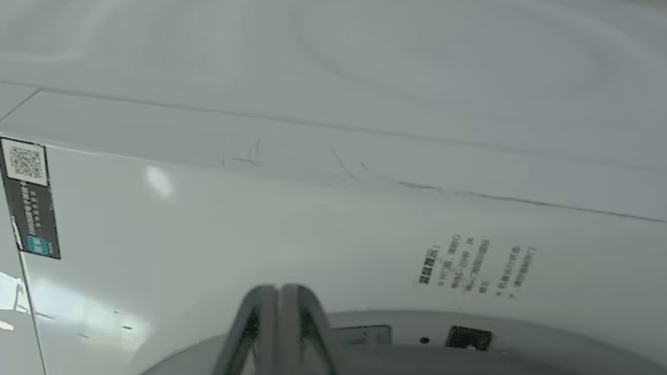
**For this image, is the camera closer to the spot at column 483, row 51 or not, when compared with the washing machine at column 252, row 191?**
no

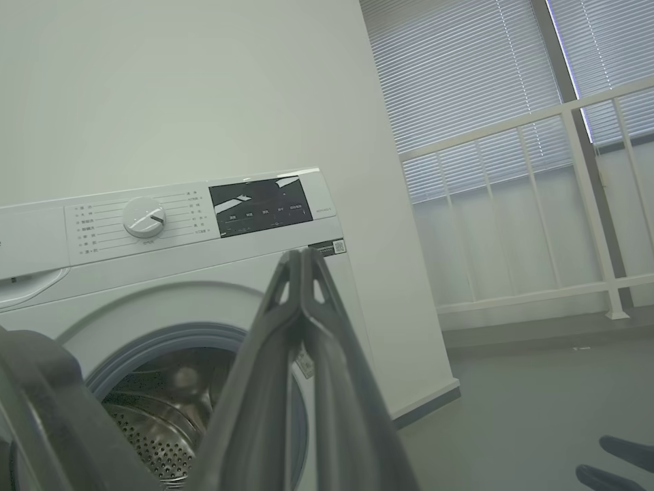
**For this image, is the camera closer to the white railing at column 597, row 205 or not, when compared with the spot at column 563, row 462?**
no

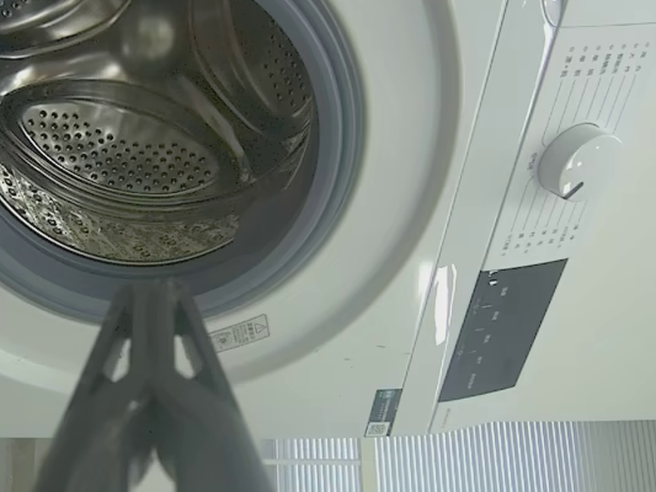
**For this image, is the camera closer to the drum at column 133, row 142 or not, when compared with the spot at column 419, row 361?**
yes

